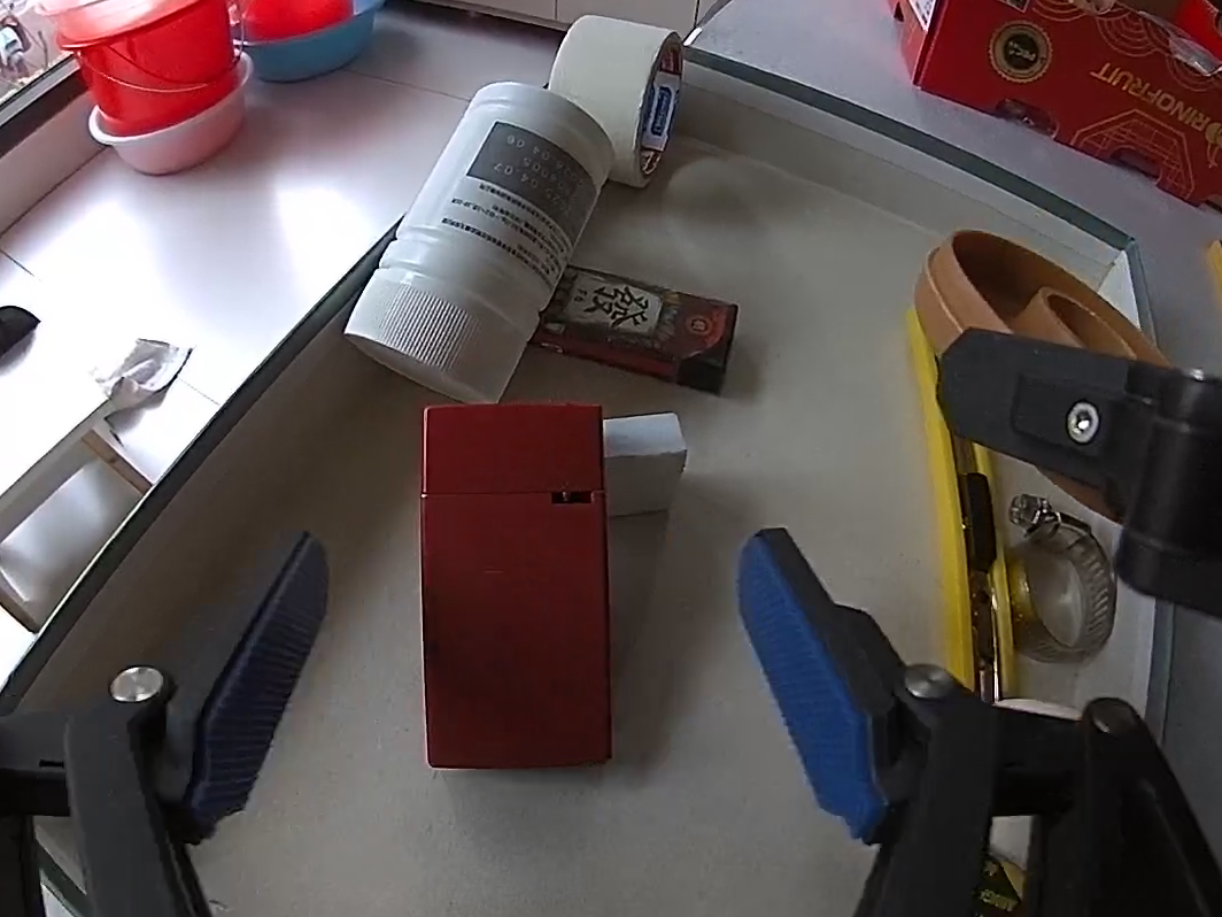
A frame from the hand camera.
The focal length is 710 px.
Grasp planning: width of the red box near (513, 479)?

Roughly 3.3cm.

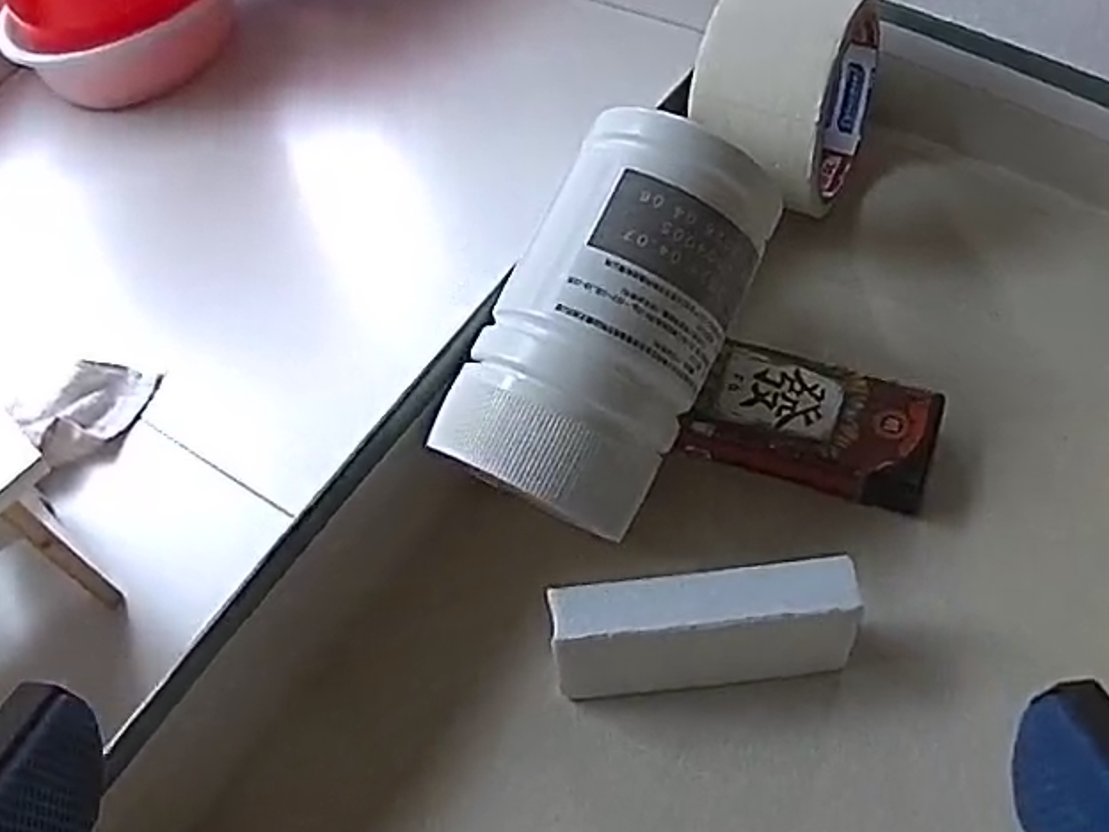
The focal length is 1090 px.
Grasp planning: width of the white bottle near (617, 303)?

Roughly 3.6cm.

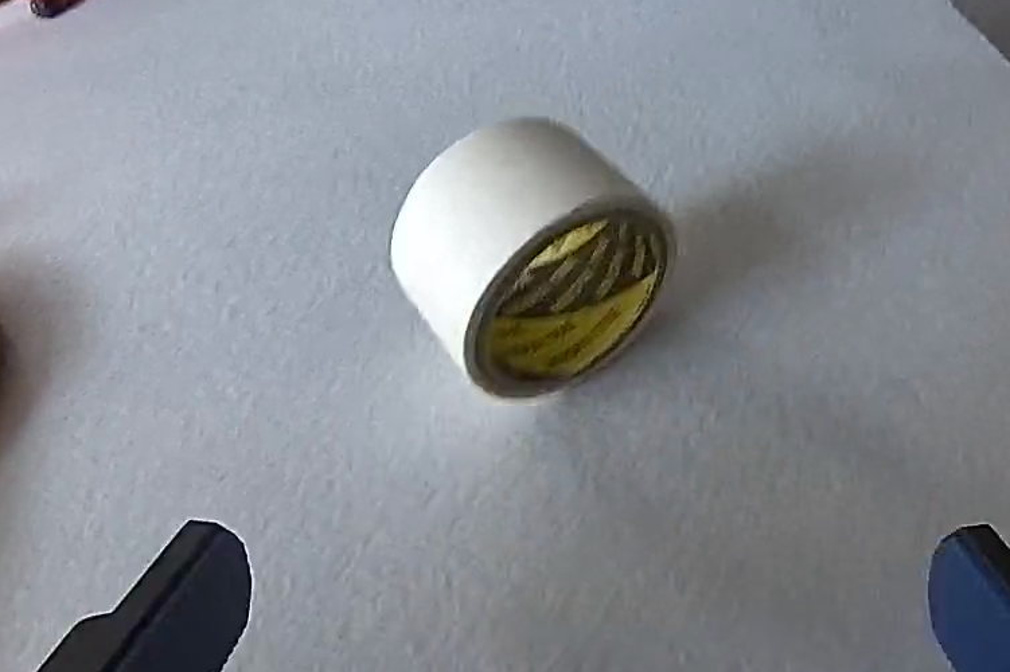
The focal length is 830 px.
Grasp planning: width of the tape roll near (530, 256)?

Roughly 5.3cm.

